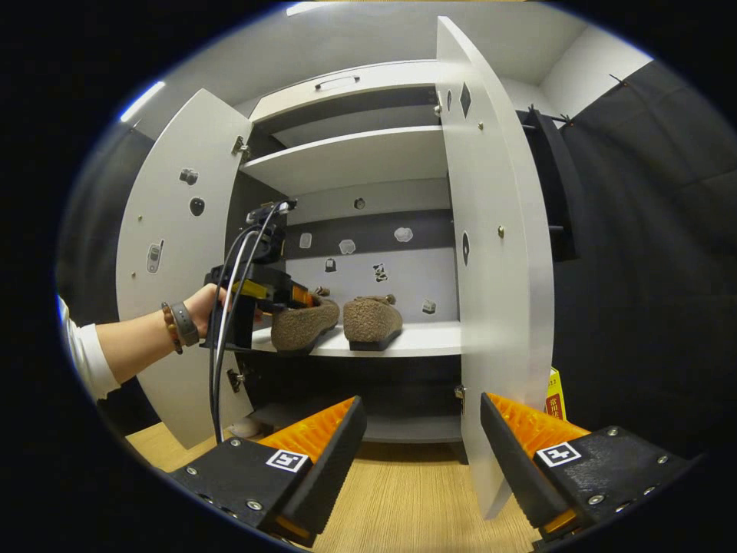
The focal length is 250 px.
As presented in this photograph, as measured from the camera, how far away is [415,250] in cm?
65.7

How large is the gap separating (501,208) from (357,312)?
264 mm

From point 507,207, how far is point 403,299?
1.873ft

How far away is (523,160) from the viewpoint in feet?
0.31

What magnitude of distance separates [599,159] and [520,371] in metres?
0.96

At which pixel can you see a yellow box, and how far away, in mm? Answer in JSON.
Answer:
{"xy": [555, 395], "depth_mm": 272}

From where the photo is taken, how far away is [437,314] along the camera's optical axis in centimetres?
65.2

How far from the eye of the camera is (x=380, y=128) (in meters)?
0.54

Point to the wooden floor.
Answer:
(401, 499)

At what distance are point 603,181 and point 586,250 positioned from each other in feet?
1.00

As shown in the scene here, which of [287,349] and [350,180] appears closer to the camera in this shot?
[287,349]

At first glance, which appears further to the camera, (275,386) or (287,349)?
(275,386)

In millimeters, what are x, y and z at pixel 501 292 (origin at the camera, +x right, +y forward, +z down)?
(84, 138, 11)

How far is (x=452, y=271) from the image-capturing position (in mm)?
639

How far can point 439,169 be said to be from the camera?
21.82 inches

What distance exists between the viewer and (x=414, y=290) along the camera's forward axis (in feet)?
2.18

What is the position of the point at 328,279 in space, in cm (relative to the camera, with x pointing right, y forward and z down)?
(-11.8, 71.5, 0.9)

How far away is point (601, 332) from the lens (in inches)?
19.38

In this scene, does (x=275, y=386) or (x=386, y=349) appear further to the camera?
(x=275, y=386)
